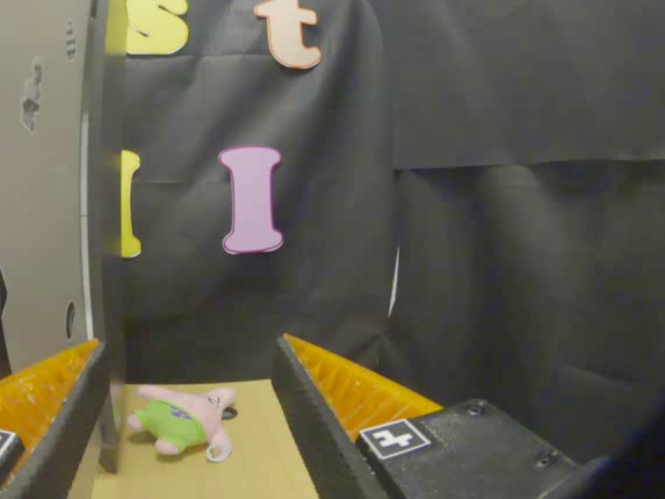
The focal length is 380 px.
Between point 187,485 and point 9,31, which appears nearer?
point 9,31

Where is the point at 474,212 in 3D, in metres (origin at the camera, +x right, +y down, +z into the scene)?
(0.355, -0.086, 0.886)

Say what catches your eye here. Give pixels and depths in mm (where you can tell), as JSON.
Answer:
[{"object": "black cloth wall", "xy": [528, 180]}, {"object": "small pink plush toy", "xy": [183, 419], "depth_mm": 584}, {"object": "cabinet door", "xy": [105, 239], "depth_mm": 406}]

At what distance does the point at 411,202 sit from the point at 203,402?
31.26 inches

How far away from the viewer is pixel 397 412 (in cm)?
10.6

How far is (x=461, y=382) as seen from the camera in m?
0.907

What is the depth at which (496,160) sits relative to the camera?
2.612ft

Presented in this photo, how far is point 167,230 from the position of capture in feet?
2.990

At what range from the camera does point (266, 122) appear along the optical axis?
0.968 meters

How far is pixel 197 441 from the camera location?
582 millimetres

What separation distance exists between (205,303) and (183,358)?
0.680 ft

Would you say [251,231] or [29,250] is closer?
[29,250]

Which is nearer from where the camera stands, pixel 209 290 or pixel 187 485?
pixel 187 485

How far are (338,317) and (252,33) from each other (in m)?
0.995

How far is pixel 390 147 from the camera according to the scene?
111.2cm

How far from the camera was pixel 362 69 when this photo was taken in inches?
41.46

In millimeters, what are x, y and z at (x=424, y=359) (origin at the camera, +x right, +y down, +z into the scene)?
(286, 352, 1038)

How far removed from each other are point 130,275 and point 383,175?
2.585ft
